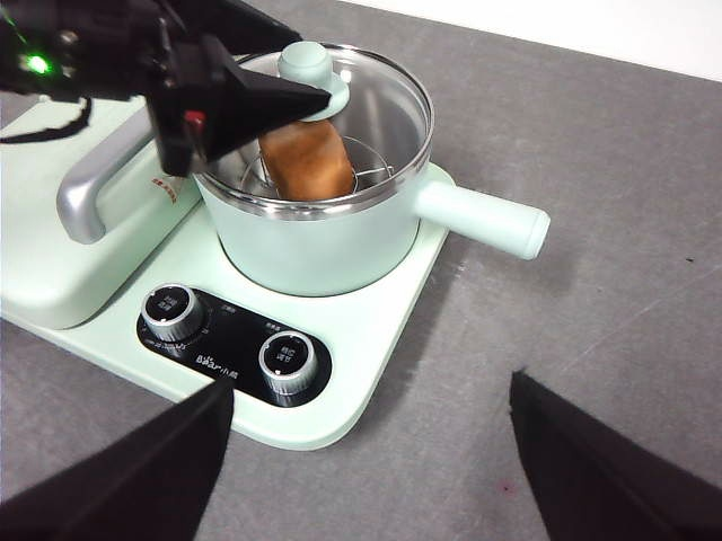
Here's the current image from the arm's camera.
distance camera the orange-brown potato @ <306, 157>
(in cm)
31.5
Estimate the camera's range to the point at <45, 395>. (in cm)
36.9
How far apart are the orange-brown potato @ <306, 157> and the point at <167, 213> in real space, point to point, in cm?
12.8
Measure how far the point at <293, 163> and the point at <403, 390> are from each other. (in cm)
17.9
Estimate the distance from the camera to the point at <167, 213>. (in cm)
37.6
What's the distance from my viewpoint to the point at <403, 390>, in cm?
37.2
